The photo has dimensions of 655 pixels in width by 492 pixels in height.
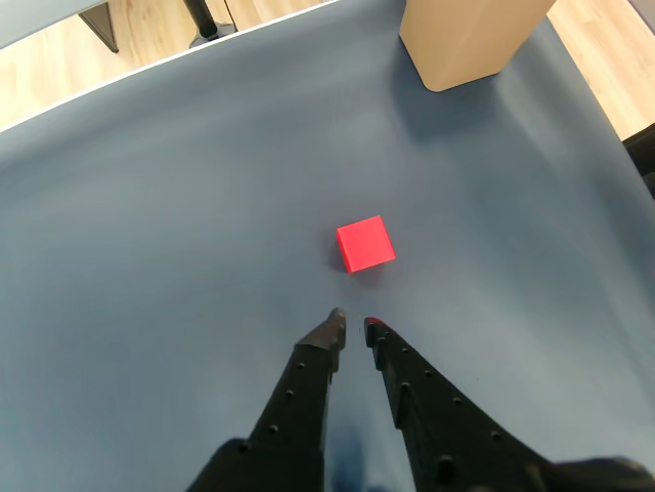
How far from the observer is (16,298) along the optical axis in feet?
0.857

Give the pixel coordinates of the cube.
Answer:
(365,245)

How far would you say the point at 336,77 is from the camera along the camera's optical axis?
284 mm

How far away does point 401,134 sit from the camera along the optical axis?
27.1cm

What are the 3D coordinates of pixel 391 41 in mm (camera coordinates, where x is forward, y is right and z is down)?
(288, 53, -169)

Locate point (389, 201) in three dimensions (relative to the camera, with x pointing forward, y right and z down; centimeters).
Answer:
(26.2, 4.7, -3.7)

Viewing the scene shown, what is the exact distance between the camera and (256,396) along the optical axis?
0.240 metres

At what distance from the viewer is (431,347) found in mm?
241

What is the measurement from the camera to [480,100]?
273mm

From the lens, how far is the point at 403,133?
27.2 cm

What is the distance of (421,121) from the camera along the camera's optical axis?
273mm
